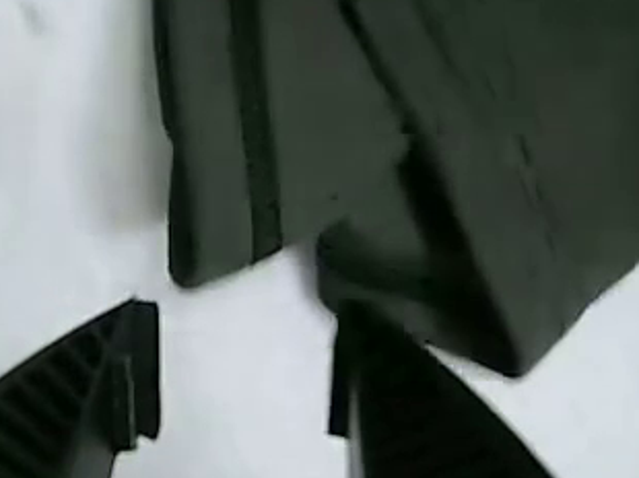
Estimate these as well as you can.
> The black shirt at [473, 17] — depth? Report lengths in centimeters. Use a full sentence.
The black shirt at [473, 17] appears at a camera distance of 17.4 centimeters.
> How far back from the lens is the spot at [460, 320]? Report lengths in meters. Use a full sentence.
Seen from the camera, the spot at [460, 320] lies at a depth of 0.207 meters.
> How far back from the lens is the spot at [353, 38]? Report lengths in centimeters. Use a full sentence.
The distance between the lens and the spot at [353, 38] is 17.6 centimeters.
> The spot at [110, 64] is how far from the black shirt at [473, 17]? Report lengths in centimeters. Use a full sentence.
Measured point to point, the black shirt at [473, 17] and the spot at [110, 64] are 7.5 centimeters apart.
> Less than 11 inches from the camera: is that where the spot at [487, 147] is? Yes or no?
Yes
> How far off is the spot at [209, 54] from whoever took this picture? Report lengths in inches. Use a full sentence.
The camera is separated from the spot at [209, 54] by 7.4 inches.
